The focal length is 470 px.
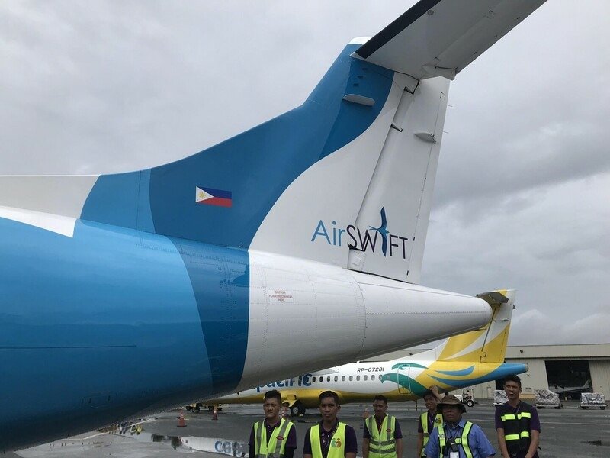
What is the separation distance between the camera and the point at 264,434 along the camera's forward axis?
427cm

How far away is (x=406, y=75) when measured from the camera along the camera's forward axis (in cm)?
432

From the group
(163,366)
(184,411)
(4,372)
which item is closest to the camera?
(4,372)

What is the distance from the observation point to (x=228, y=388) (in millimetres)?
3148

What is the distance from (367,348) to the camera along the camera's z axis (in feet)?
12.1

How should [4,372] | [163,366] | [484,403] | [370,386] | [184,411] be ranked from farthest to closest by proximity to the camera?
[484,403], [184,411], [370,386], [163,366], [4,372]

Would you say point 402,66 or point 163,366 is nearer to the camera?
point 163,366

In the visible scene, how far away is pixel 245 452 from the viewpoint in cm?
1086

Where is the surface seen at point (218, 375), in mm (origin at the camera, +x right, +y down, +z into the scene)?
(-547, 923, 2961)

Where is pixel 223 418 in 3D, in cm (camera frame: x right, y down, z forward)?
(-386, 902, 2230)

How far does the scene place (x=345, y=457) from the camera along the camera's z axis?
155 inches

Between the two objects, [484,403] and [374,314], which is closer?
[374,314]

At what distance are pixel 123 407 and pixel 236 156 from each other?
1893 mm

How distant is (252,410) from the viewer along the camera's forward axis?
105ft

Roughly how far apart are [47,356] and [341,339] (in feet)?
6.32

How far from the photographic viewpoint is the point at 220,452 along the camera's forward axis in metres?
10.5

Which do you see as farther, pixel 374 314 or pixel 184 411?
pixel 184 411

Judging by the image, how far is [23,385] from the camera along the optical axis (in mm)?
2330

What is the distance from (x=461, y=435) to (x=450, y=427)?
11 centimetres

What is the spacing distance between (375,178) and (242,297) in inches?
73.9

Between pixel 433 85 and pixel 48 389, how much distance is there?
4114 mm

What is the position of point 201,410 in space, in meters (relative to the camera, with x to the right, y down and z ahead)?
(-6.71, 11.76, 30.44)

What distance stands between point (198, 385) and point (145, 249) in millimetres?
906
